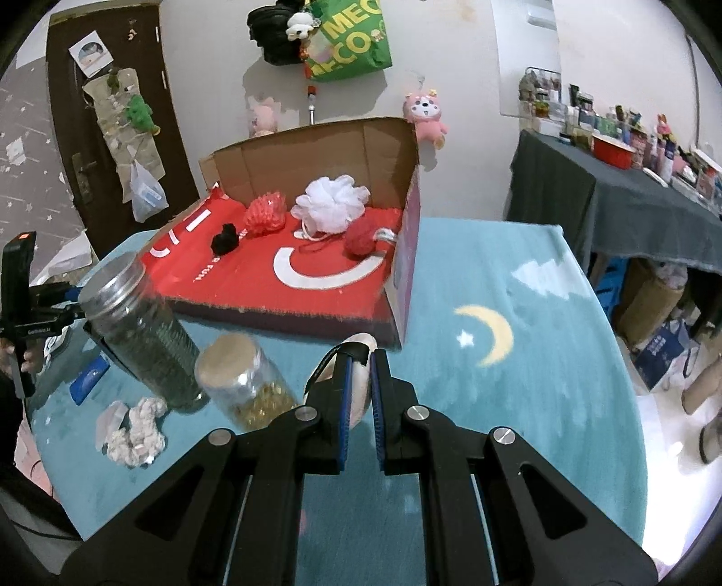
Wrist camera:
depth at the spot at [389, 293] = 173 millimeters.
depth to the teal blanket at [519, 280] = 256 millimeters.
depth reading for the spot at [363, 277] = 288 millimeters.
